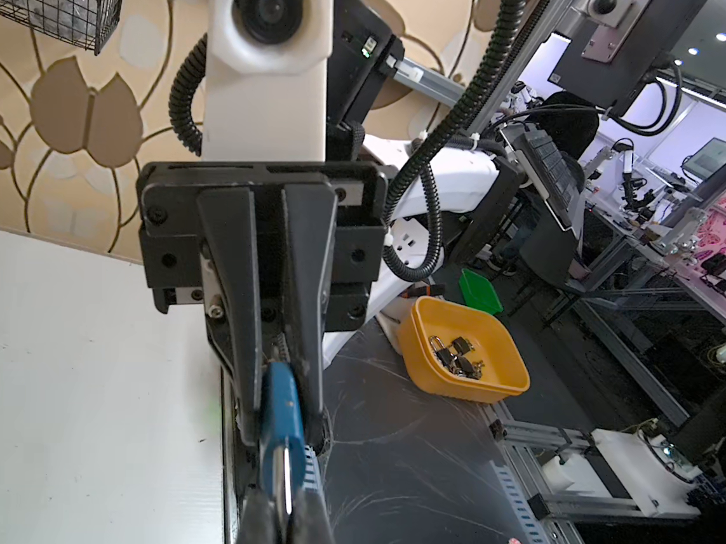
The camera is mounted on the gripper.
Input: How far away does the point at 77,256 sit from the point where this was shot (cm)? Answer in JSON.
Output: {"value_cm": 58.4}
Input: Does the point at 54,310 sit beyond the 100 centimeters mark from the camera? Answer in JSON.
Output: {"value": false}
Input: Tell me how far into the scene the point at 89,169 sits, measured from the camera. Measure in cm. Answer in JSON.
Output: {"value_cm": 60.0}
